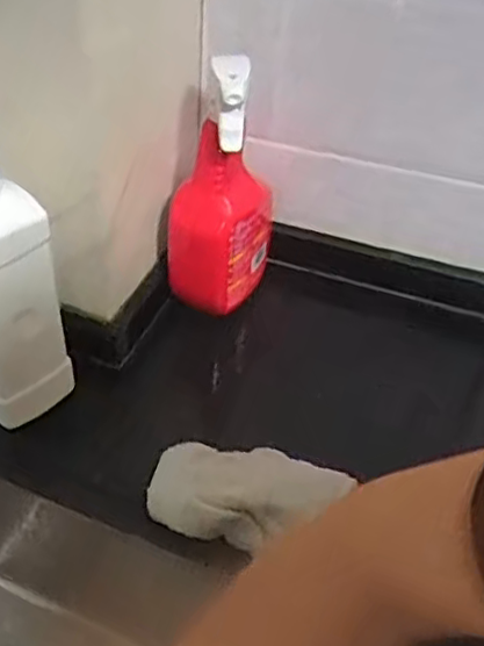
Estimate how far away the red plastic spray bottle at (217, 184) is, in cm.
68.1
